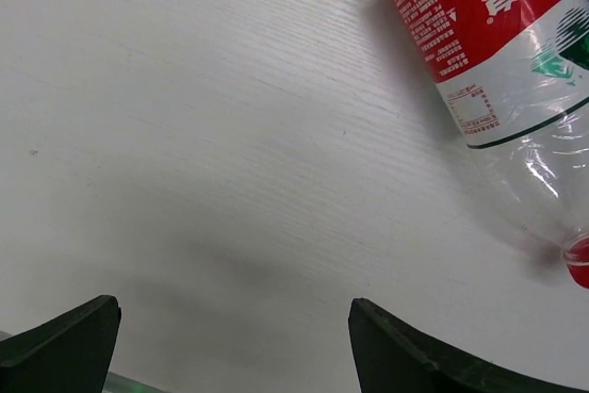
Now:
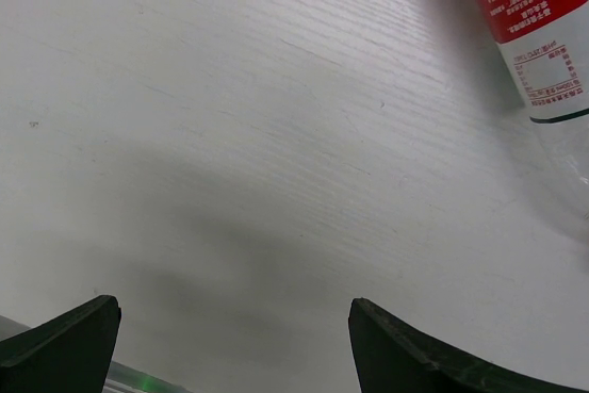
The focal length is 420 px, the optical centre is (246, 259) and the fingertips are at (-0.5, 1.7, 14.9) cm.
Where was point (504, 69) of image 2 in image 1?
[442, 103]
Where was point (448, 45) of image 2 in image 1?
[397, 81]
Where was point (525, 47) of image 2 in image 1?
[454, 87]
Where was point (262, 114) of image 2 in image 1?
[240, 141]
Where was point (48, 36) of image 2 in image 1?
[46, 75]
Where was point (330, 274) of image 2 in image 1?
[306, 284]
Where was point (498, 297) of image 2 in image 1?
[455, 300]
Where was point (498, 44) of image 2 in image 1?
[435, 83]
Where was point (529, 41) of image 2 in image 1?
[456, 82]
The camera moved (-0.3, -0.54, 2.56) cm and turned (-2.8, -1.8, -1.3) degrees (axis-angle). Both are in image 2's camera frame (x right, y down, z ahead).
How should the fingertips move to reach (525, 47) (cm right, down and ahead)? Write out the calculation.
In image 1: (454, 87)
Lens distortion: small
With the camera's turn undone = (454, 87) rotated by (2.8, 1.8, 1.3) degrees = (480, 65)
Disparity in x = 480 - 525 = -45 px
Pixels from centre = 480 - 246 = 234 px
Depth = (focal length * move right - pixels from centre * move ahead) / disparity = (420 * (-0.3) - 234 * 2.56) / (-45) = (-126 - 599.04) / (-45) = -725.04 / (-45) = 16.1 cm
Right of the camera ~ 10.9 cm
Down from the camera ~ -8.3 cm
Offset = (right, down, depth) - fingertips = (10.9, -8.3, 16.1) - (-0.5, 1.7, 14.9) = (11.4, -10.0, 1.2) cm
Between the fingers? no
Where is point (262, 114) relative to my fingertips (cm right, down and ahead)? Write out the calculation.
In image 1: (240, 141)
Lens distortion: small
With the camera's turn undone = (240, 141) rotated by (2.8, 1.8, 1.3) degrees = (256, 119)
Disparity in x = 256 - 262 = -6 px, too small to triangulate
Depth by eye ~ 21.5 cm
Right of the camera = (x - centre x) * depth / focal length = (262 - 246) * 21.5 / 420 = 0.8 cm
Down from the camera = (y - centre y) * depth / focal length = (114 - 259) * 21.5 / 420 = -7.4 cm
Offset = (right, down, depth) - fingertips = (0.8, -7.4, 21.5) - (-0.5, 1.7, 14.9) = (1.3, -9.1, 6.6) cm
Between the fingers? no
